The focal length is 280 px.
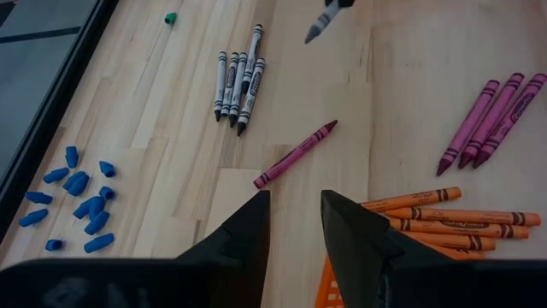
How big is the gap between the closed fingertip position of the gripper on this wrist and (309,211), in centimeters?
12.0

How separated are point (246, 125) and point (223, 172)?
0.052 metres

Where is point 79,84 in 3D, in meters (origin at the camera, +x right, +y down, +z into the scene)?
(-0.272, -0.100, 0.380)

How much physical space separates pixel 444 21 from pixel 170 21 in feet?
1.066

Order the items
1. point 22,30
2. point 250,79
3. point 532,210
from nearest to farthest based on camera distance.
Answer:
point 532,210 → point 250,79 → point 22,30

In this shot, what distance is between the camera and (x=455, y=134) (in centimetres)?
21.7

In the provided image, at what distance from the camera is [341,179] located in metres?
0.228

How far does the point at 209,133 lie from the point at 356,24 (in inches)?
7.47

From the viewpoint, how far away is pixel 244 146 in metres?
0.267

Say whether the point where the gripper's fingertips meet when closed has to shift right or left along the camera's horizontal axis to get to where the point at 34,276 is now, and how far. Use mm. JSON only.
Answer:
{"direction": "left", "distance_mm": 40}

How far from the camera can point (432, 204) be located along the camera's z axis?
201 mm

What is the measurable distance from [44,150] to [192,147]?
213 millimetres

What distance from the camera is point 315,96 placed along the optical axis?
26.6 cm

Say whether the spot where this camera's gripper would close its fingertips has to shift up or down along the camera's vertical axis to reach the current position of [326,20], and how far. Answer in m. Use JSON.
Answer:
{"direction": "up", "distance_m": 0.114}

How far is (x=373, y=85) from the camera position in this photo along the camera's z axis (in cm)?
25.3

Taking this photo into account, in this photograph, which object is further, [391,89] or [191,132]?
[191,132]

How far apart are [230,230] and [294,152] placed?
0.176m

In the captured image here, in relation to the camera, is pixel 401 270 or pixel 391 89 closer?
pixel 401 270

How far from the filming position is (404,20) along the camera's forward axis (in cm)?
27.1

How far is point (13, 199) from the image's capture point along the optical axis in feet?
1.032

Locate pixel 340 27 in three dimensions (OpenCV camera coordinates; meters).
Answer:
(0.069, -0.136, 0.290)

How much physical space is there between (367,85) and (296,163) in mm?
99

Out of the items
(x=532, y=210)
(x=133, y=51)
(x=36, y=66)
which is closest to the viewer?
(x=532, y=210)

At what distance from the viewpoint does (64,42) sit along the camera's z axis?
2015mm

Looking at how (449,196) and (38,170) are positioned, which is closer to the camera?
(449,196)

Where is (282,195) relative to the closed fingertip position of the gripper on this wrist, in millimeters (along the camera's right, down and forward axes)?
(-4, 14, 128)

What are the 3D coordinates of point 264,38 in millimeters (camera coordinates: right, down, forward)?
(-12, -135, 315)
